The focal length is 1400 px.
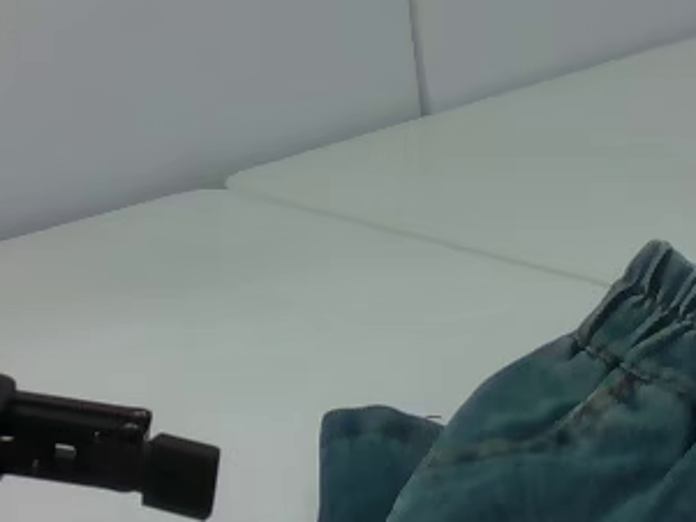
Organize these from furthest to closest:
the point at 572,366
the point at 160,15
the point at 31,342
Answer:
the point at 160,15
the point at 31,342
the point at 572,366

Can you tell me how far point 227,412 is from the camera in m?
0.579

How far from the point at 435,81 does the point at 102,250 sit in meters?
0.343

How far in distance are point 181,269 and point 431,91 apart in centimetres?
35.4

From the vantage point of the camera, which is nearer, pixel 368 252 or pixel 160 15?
pixel 368 252

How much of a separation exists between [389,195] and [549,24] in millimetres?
327

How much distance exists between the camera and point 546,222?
766 mm

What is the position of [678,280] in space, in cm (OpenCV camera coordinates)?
(9.9, 0.6, 41.7)

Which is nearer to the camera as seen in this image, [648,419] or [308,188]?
[648,419]

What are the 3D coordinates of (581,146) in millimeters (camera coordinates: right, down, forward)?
(154, -75, 918)

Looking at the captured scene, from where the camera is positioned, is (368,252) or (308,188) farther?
(308,188)

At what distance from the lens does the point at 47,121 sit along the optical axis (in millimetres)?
897

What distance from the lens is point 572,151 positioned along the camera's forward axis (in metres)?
0.908

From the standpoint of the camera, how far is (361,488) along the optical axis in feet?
1.404

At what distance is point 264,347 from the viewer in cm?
64.2

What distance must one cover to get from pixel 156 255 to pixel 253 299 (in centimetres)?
11.9

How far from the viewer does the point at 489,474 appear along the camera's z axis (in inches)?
15.00

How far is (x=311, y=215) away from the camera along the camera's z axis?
0.844 metres

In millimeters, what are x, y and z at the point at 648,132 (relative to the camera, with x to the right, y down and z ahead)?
(200, -86, 929)

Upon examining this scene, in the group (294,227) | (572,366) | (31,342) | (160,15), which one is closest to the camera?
(572,366)

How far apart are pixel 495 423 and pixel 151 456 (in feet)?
0.334

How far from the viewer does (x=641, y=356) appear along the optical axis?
0.407 meters

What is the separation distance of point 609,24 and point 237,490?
747mm
